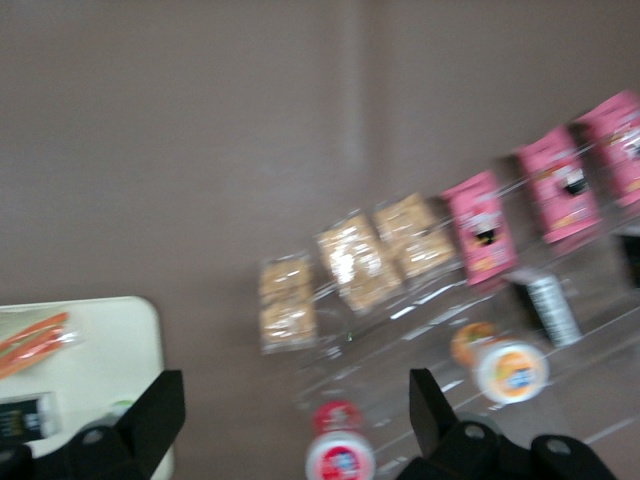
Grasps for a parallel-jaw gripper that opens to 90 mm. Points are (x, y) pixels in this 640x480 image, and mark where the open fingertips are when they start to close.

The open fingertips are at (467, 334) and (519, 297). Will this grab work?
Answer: No

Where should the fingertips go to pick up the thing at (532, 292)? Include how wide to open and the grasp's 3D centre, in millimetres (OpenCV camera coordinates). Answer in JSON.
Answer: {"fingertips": [[509, 319], [561, 291]], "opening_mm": 62, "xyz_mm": [222, 68, 402]}

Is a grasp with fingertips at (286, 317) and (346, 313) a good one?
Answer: No

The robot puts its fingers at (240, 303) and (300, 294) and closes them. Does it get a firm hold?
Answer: No

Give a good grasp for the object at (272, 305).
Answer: [[255, 303], [320, 298]]

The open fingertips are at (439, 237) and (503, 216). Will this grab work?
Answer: Yes

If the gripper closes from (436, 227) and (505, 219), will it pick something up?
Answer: Yes

